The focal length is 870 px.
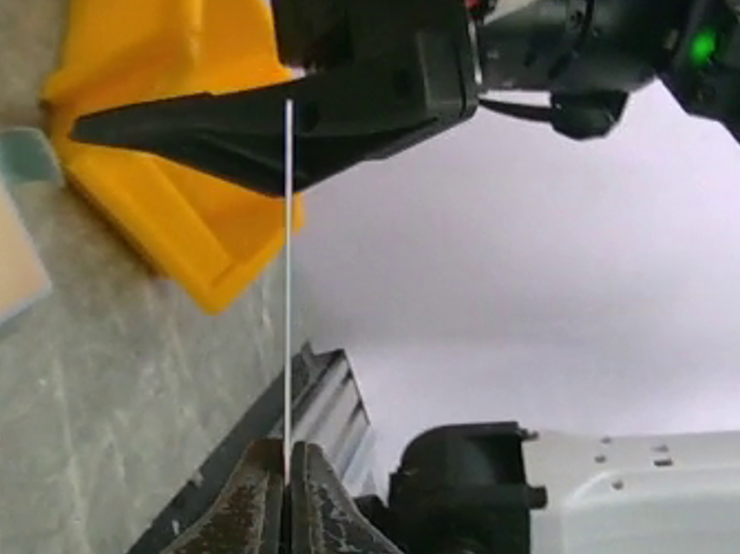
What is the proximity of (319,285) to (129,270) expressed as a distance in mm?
338

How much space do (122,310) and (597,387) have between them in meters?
0.460

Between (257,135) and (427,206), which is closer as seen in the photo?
(257,135)

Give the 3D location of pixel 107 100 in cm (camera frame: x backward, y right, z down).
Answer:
(-37.2, -11.3, -7.6)

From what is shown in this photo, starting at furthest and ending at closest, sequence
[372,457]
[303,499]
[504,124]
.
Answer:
[372,457], [504,124], [303,499]

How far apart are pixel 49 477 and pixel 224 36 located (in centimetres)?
28.8

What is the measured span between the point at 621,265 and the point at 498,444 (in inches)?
12.00

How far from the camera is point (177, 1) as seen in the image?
380 millimetres

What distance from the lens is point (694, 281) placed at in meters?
0.704

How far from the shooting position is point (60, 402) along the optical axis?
331mm

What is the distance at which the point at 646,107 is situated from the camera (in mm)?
676

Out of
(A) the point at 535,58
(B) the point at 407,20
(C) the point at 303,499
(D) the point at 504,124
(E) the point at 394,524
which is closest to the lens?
(C) the point at 303,499

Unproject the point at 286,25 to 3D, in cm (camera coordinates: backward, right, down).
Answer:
(-30.7, -3.0, -8.7)

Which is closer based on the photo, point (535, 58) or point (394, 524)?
point (535, 58)

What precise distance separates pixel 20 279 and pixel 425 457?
9.41 inches

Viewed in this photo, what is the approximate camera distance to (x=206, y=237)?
1.343 feet

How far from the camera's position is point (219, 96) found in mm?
260

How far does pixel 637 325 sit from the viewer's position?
0.718 metres

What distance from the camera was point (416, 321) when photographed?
745mm

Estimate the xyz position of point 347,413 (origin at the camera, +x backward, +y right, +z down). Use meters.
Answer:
(-0.719, -0.019, 0.115)

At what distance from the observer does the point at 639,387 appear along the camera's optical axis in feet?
2.395

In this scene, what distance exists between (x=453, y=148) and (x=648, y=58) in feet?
1.297

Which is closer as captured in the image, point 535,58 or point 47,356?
point 535,58
